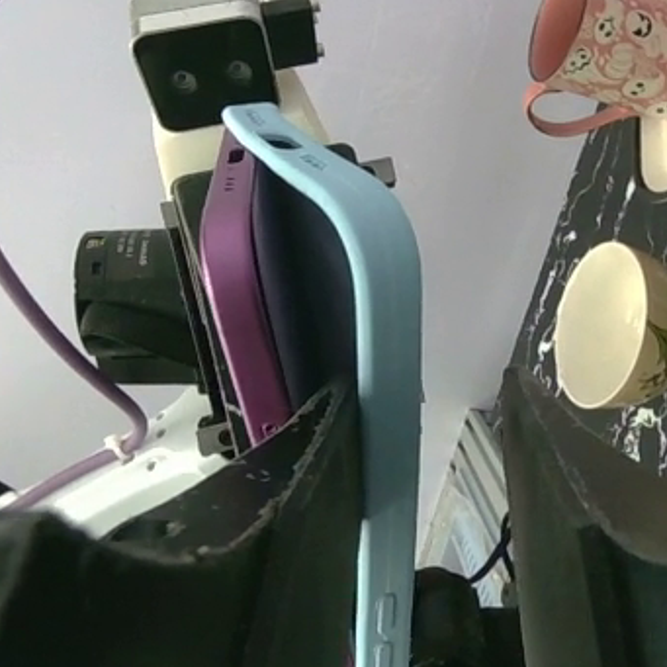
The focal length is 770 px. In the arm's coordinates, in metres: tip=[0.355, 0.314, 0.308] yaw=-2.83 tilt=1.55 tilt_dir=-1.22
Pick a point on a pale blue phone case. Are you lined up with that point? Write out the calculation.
Pale blue phone case: at (364, 212)
Where the gripper would land if lowered straight down: right of the picture
Error right in the picture ~ 0.032 m (as if seen from straight overhead; perspective puts the point's pixel left of the landing spot)
Error up in the picture ~ 0.010 m
Picture right, in the arm's axes = (cos(yaw), sin(yaw)) = (cos(-2.83), sin(-2.83)) = (-0.952, -0.307)
Picture up, in the arm's axes = (-sin(yaw), cos(yaw)) = (0.307, -0.952)
Move = error right * picture right + error up * picture up = 0.032 * (-0.952, -0.307) + 0.010 * (0.307, -0.952) = (-0.027, -0.019) m
Target = tip + move = (0.355, 0.314) + (-0.027, -0.019) = (0.328, 0.295) m
Length of the move = sqrt((-0.027)**2 + (-0.019)**2) = 0.033 m
Lined up (within 0.02 m)? 0.033 >= 0.02, so no
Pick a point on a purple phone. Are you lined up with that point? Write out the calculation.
Purple phone: at (225, 241)
Where the gripper would land if lowered straight down: right of the picture
Error right in the picture ~ 0.007 m (as if seen from straight overhead; perspective puts the point's pixel left of the landing spot)
Error up in the picture ~ 0.017 m
Picture right, in the arm's axes = (cos(yaw), sin(yaw)) = (cos(-2.83), sin(-2.83)) = (-0.952, -0.307)
Picture up, in the arm's axes = (-sin(yaw), cos(yaw)) = (0.307, -0.952)
Move = error right * picture right + error up * picture up = 0.007 * (-0.952, -0.307) + 0.017 * (0.307, -0.952) = (-0.001, -0.018) m
Target = tip + move = (0.355, 0.314) + (-0.001, -0.018) = (0.354, 0.296) m
Length of the move = sqrt((-0.001)**2 + (-0.018)**2) = 0.018 m
Lined up (within 0.02 m)? 0.018 < 0.02, so yes
